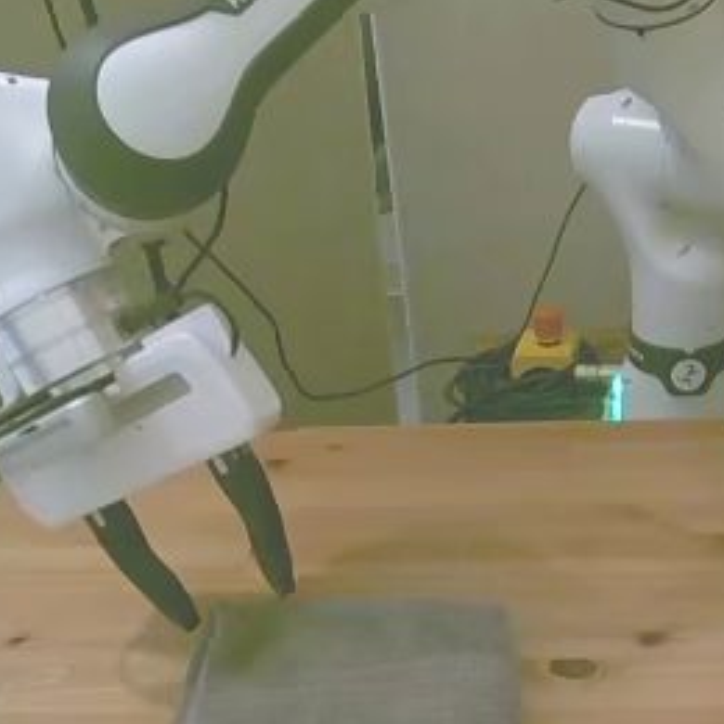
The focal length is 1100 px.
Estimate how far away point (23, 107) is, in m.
0.630
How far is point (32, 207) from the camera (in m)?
0.616
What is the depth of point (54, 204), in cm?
62.7
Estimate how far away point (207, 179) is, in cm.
58.4
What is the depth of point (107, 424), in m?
0.668
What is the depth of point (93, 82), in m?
0.550
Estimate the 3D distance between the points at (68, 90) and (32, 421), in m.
0.210
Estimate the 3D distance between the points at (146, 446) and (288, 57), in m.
0.240
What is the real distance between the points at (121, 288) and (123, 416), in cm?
7.6
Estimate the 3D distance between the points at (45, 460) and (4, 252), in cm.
13.8
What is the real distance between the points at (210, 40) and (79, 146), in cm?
8.8
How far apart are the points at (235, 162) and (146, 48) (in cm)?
6.9
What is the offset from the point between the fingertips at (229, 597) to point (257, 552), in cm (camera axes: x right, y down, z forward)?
2.7, -3.1, -3.7
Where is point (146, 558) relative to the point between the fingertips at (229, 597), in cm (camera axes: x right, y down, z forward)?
-5.5, -2.5, 0.1
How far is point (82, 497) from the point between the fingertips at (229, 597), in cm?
11.1
